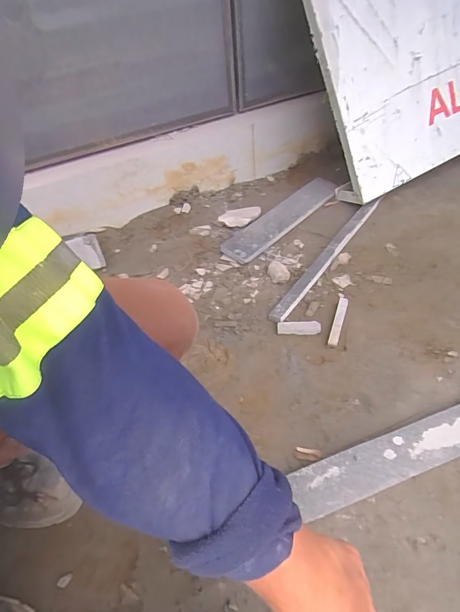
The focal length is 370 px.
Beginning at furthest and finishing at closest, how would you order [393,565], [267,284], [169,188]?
[169,188]
[267,284]
[393,565]

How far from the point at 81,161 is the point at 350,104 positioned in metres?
0.738

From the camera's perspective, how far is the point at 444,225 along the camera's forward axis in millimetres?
1018

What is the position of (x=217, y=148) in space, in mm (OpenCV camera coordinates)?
(-38, -478, 1109)

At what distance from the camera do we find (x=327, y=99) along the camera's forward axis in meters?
1.059

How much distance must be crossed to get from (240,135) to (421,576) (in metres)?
1.123

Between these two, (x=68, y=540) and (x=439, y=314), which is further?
(x=439, y=314)

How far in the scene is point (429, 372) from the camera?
0.719 m

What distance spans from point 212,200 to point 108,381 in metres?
1.062

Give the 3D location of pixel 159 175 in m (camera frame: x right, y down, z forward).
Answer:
(-0.201, -0.375, 1.049)

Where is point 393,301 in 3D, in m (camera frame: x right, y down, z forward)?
(0.382, -0.011, 0.856)

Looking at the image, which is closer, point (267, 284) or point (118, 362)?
point (118, 362)

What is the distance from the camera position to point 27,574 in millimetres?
546

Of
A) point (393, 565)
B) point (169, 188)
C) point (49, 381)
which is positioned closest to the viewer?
point (49, 381)

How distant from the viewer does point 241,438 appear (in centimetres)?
23.3

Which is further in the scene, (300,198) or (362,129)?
(300,198)

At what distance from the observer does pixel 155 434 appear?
0.191m

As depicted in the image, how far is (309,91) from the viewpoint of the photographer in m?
1.207

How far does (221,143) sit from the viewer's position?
1.109 metres

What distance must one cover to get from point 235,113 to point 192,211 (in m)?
0.323

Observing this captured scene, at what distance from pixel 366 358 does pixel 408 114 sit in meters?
0.736

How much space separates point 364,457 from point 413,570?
159mm

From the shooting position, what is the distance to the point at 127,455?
0.622ft
